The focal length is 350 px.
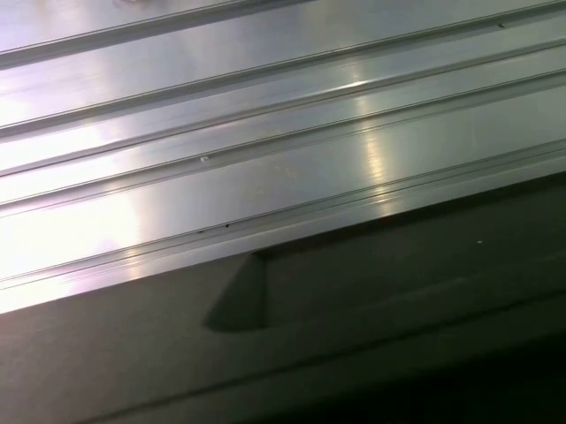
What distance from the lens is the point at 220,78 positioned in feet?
0.629

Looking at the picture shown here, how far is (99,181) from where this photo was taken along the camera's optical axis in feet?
0.638

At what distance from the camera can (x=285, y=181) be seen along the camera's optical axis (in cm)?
20.4

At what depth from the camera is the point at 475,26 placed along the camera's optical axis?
0.200m

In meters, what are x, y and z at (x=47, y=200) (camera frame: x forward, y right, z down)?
(0.193, -0.130, -0.009)

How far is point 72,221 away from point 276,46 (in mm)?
150

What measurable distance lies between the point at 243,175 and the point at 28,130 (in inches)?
4.64

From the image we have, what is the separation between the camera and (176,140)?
19.4cm

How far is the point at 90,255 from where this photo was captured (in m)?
0.196

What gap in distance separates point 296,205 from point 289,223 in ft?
0.037

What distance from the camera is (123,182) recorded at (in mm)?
196

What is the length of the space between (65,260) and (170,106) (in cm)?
10.4

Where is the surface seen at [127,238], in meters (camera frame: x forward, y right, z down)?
(0.199, -0.088, 0.012)

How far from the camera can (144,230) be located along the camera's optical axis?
199 millimetres

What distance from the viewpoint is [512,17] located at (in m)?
0.200

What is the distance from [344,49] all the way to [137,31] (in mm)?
113

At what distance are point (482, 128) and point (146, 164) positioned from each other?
198 mm

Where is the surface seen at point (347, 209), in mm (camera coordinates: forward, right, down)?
(209, 39, -4)

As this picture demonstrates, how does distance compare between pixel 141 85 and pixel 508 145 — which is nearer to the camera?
pixel 141 85

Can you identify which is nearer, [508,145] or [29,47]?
[29,47]

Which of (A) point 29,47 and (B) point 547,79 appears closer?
(A) point 29,47
